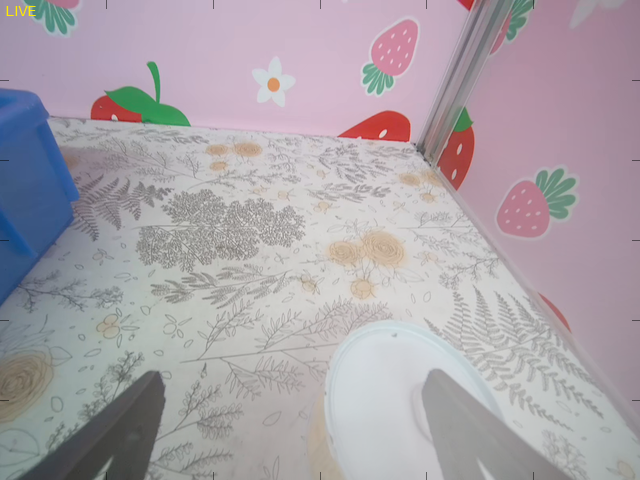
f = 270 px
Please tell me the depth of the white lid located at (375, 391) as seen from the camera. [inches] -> The depth is 4.7 inches.
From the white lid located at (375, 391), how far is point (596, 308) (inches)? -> 10.7 inches
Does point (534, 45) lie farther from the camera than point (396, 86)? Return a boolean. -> False
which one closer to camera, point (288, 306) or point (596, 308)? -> Going with point (288, 306).
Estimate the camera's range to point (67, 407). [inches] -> The camera is 5.5 inches from point (67, 407).
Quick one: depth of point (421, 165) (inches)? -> 16.0 inches or so.
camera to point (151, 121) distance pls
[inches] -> 15.9 inches, roughly.
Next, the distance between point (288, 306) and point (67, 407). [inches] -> ~5.6 inches
